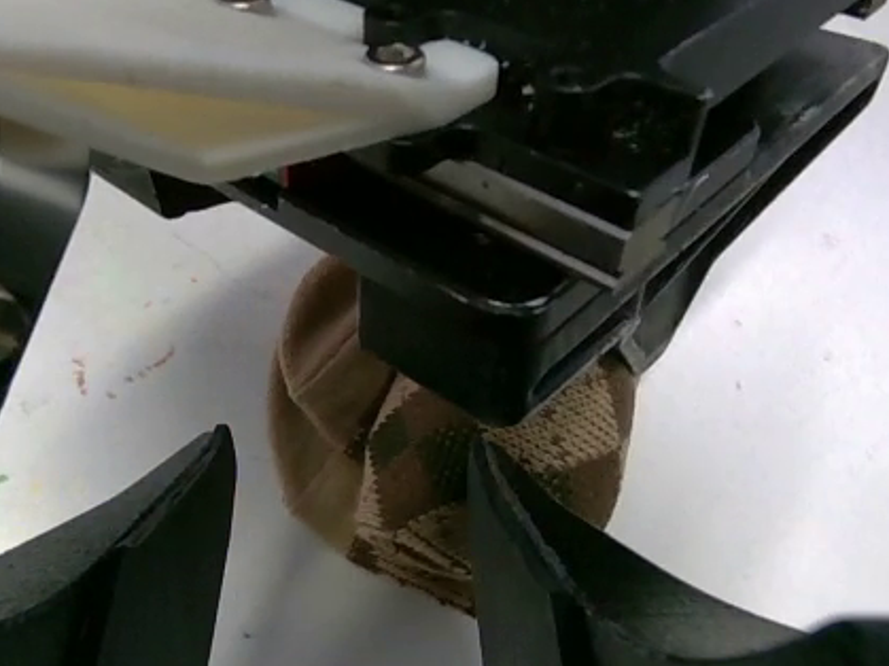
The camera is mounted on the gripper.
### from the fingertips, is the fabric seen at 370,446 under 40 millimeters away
Yes

